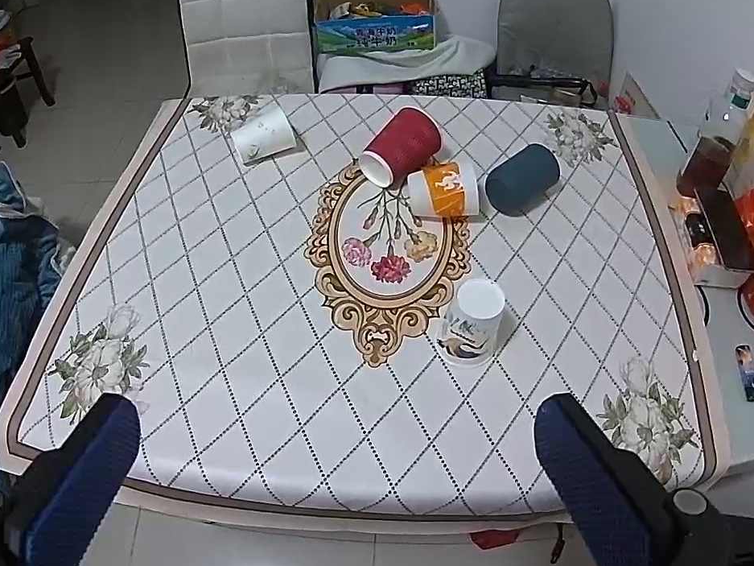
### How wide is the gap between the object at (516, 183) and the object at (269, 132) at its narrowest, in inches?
Approximately 11.6 inches.

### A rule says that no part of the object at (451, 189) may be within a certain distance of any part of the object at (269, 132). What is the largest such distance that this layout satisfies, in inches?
Approximately 8.1 inches.

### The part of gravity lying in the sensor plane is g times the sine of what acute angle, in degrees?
Approximately 36°.

